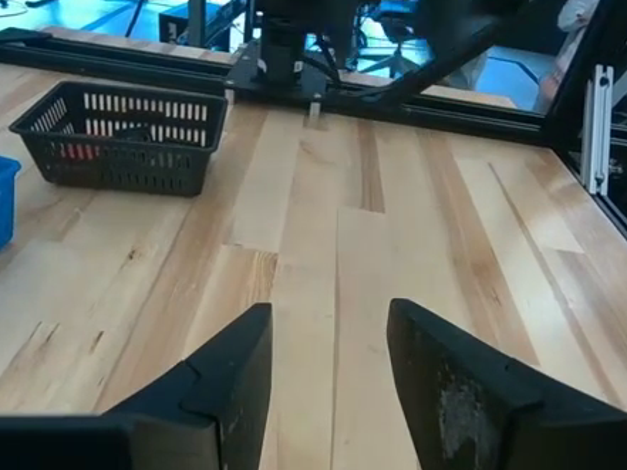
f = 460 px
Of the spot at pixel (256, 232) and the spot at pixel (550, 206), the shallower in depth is the spot at pixel (256, 232).
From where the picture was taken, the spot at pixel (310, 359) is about 27.2 cm away.
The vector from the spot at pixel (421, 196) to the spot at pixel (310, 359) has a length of 23.4 cm.
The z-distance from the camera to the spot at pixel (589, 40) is 52.7 cm.
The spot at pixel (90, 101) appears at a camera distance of 42.1 cm.
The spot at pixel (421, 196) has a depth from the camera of 44.9 cm.
